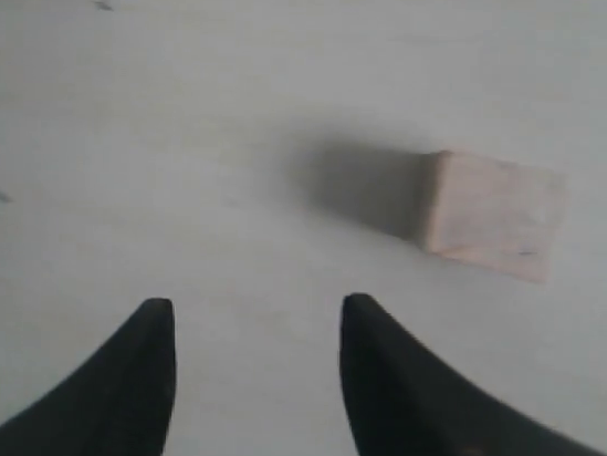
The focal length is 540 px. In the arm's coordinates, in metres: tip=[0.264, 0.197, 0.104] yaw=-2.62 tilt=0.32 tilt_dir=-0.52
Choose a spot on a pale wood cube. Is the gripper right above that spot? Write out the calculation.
Pale wood cube: at (494, 211)
Going straight down, the gripper lands at: (294, 239)
Gap right in the picture ≈ 0.071 m
Gap up in the picture ≈ 0.021 m
Picture right, in the arm's axes = (cos(yaw), sin(yaw)) = (cos(-2.62), sin(-2.62)) = (-0.867, -0.498)
Picture up, in the arm's axes = (-sin(yaw), cos(yaw)) = (0.498, -0.867)
Move = gap right × picture right + gap up × picture up = 0.071 × (-0.867, -0.498) + 0.021 × (0.498, -0.867) = (-0.051, -0.054) m
New position = tip + move = (0.264, 0.197) + (-0.051, -0.054) = (0.213, 0.143) m
Length of the move = √((-0.051)² + (-0.054)²) = 0.074 m
Lined up (within 0.02 m)? 0.074 ≥ 0.02, so no
